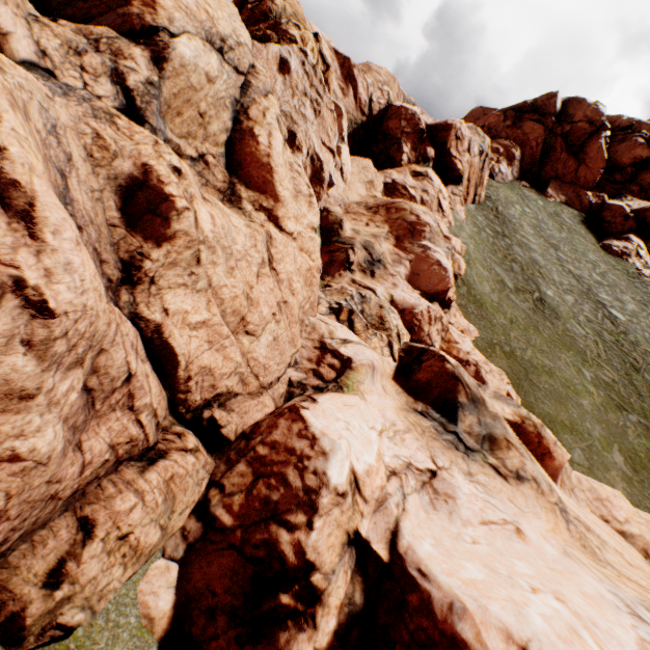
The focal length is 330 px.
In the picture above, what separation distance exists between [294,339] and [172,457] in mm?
4334

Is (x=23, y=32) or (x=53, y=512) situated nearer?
(x=53, y=512)

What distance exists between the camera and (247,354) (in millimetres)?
7632

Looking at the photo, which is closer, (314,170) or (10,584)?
(10,584)

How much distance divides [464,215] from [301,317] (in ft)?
77.4

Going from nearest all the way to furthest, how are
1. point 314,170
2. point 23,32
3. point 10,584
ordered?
point 10,584
point 23,32
point 314,170

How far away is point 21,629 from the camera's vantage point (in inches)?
152

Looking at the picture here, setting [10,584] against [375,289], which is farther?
[375,289]

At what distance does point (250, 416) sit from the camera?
7275 millimetres

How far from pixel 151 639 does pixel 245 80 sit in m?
11.1

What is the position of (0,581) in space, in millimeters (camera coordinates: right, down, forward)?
(-3865, 3061, 3961)

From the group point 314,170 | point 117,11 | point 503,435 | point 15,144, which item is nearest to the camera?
point 15,144

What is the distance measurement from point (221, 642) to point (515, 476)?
26.6ft

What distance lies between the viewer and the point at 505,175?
126 ft

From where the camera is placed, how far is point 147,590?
4979 millimetres

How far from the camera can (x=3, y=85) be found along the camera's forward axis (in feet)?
11.7

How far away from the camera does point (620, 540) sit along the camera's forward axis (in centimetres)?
1162

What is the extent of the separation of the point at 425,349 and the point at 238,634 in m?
9.38

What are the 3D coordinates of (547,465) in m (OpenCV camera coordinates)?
(8.26, 5.22, 12.25)

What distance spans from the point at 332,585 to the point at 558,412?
17975 mm

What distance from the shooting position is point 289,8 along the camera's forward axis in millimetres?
17932

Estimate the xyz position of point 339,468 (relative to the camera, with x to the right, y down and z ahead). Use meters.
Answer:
(0.25, 2.57, 5.92)

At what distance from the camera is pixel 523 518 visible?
25.0 feet
